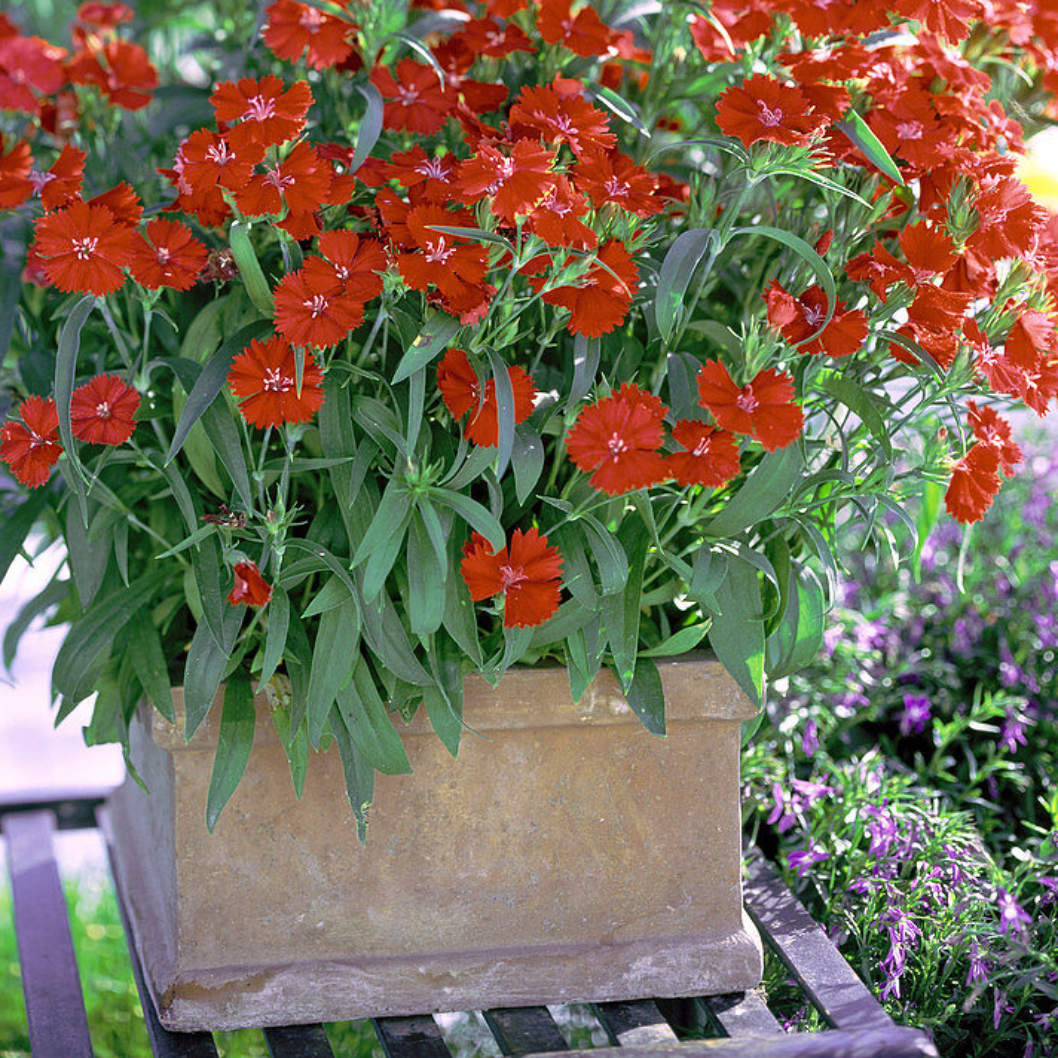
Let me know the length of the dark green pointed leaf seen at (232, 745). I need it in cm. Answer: 6.6 cm
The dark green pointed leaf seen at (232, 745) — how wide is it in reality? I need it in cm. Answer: 1.3 cm
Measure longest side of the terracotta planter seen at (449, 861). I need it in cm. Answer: 26.4 cm
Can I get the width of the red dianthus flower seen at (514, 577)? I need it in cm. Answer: 3.9 cm
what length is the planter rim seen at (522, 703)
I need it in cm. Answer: 24.9 cm
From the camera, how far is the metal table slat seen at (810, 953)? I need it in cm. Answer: 113.7 cm
